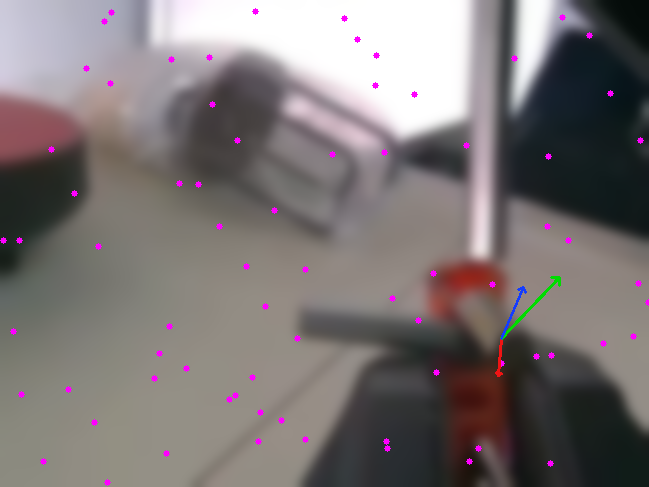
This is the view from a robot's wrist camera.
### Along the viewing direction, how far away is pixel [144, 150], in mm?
642 mm

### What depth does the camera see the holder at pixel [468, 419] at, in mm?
82 mm

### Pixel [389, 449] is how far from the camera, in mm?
67 mm

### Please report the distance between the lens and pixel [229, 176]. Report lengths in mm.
638 mm

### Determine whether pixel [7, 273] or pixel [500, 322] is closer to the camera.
Pixel [500, 322]

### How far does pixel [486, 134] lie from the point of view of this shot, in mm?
88 mm

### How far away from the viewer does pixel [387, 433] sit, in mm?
70 mm

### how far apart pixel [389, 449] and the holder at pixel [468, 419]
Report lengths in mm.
17 mm

